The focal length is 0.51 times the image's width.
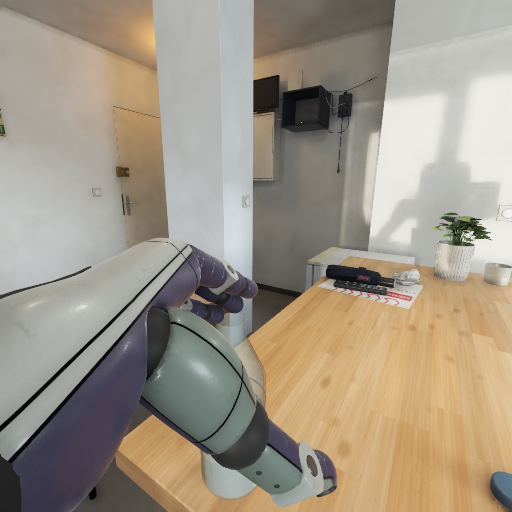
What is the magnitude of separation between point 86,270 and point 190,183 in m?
2.030

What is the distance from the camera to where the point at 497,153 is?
1.474 metres

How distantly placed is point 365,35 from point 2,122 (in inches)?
119.11

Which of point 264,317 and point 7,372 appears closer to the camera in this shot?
point 7,372

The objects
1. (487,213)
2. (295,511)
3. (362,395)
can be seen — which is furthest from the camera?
(487,213)

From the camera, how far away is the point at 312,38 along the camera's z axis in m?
2.498

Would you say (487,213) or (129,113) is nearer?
(487,213)

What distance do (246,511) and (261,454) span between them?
310 millimetres

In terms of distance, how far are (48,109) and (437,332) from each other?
3197 mm

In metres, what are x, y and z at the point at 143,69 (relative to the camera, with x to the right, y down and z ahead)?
(-1.260, -2.089, 3.094)

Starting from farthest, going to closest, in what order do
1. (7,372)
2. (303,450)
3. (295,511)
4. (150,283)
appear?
(295,511), (303,450), (150,283), (7,372)

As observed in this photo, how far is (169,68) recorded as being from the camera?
1888mm

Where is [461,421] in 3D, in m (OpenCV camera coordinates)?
(0.320, 0.258, 0.431)

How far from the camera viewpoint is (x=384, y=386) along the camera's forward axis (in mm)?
505

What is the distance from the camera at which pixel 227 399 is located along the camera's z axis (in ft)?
0.269

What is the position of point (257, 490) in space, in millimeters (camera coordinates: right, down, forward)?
(2, 281, 331)

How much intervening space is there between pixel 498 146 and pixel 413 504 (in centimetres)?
181.6

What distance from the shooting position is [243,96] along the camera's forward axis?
189.9 cm

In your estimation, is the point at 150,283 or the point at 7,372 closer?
the point at 7,372

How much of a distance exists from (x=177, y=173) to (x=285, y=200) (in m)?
1.346

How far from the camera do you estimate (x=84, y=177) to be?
8.955 feet

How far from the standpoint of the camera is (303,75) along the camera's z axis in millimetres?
2674

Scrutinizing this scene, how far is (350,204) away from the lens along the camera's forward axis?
2.687 metres
